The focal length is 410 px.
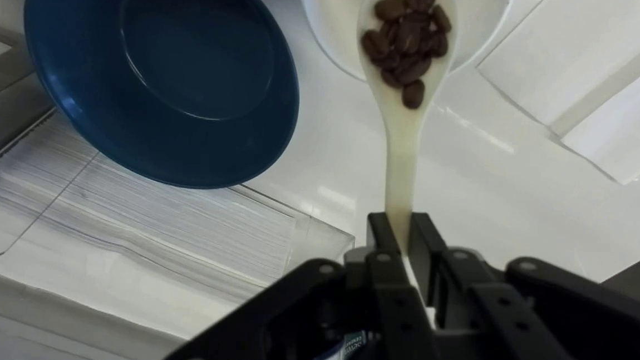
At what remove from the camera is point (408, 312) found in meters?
0.093

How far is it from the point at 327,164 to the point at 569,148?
204 mm

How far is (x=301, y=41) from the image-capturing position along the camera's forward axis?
30.7 centimetres

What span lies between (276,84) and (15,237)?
0.719 feet

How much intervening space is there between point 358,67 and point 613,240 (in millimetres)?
348

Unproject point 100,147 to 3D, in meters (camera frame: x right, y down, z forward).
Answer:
(-0.161, -0.024, 0.304)

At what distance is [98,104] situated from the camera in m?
0.304

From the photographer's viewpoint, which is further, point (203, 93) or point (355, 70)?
point (203, 93)

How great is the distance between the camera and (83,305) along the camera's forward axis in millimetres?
378

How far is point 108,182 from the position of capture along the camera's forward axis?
334 mm

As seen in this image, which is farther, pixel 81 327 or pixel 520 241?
pixel 520 241

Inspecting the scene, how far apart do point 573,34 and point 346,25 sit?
18.4 centimetres

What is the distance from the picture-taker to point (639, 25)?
268 millimetres

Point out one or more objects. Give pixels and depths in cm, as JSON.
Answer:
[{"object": "white spoon", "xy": [401, 151], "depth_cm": 16.4}, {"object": "blue bowl", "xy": [192, 146], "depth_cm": 33.6}]

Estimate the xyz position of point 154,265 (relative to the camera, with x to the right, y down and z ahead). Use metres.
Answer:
(-0.127, 0.066, 0.316)

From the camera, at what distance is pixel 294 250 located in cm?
38.7

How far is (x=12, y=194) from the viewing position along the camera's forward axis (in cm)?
29.7
